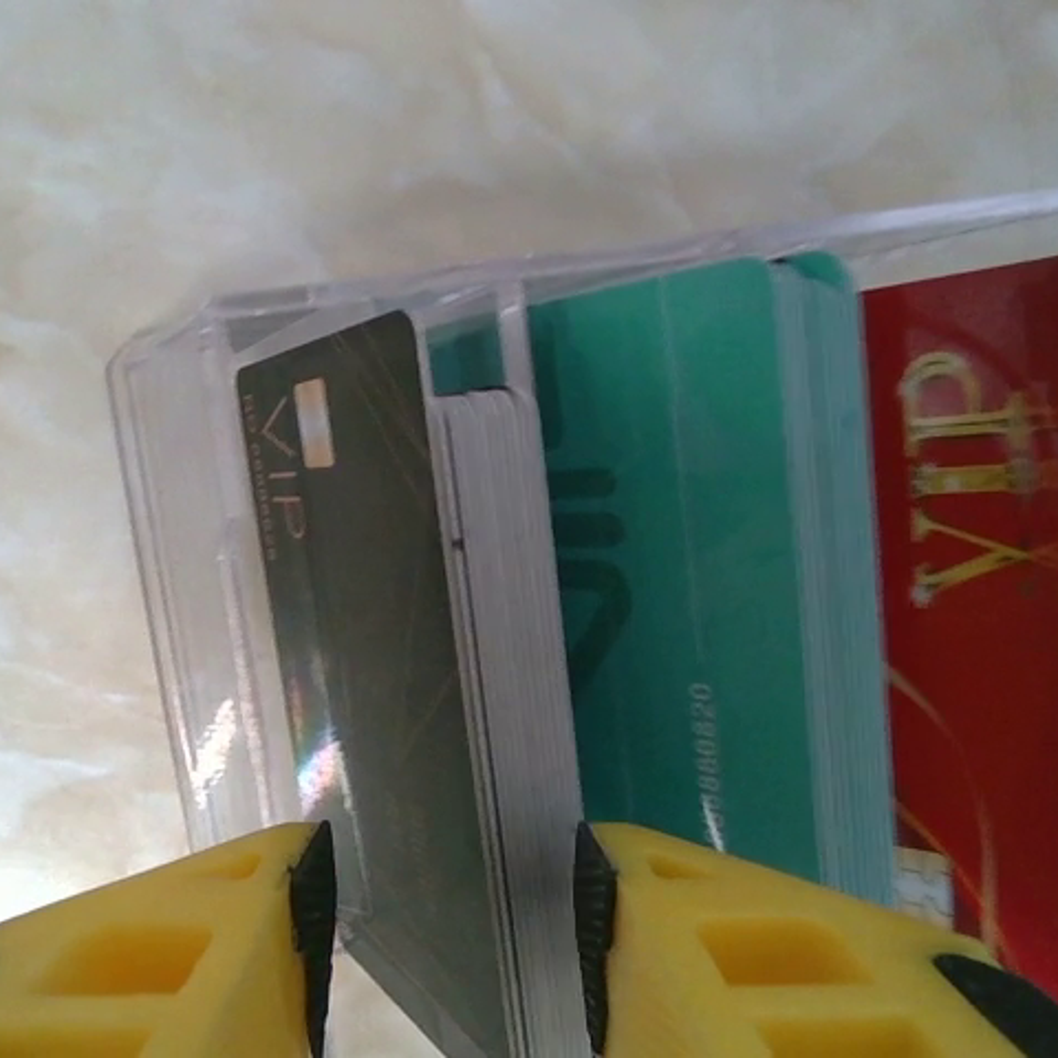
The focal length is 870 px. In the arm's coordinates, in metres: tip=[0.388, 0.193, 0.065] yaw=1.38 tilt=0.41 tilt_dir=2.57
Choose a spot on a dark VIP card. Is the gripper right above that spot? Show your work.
Dark VIP card: at (360, 776)
Spot straight below the gripper: (458, 866)
Error right in the image ≈ -0.009 m
Error up in the image ≈ 0.006 m
Image right, in the arm's axes = (cos(yaw), sin(yaw)) = (cos(1.38), sin(1.38)) = (0.190, 0.982)
Image up, in the arm's axes = (-sin(yaw), cos(yaw)) = (-0.982, 0.190)
Move = error right * image right + error up * image up = -0.009 * (0.190, 0.982) + 0.006 * (-0.982, 0.190) = (-0.008, -0.008) m
New position = tip + move = (0.388, 0.193) + (-0.008, -0.008) = (0.380, 0.185) m
Length of the move = sqrt((-0.008)^2 + (-0.008)^2) = 0.011 m
Lined up (within 0.02 m)? 0.011 < 0.02, so yes
